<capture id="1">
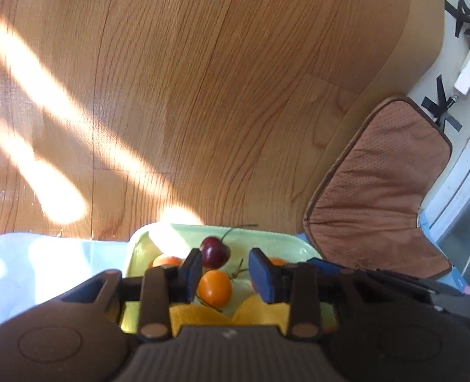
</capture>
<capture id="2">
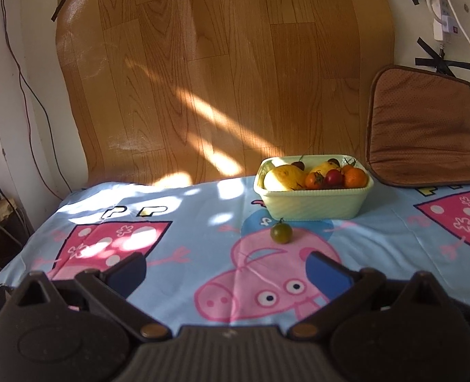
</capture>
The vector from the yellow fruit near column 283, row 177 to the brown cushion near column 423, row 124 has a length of 41.5 cm.
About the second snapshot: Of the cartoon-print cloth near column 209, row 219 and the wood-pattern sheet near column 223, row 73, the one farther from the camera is the wood-pattern sheet.
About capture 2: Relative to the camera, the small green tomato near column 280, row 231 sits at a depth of 31.2 cm.
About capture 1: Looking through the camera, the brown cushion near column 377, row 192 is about 38.4 cm away.
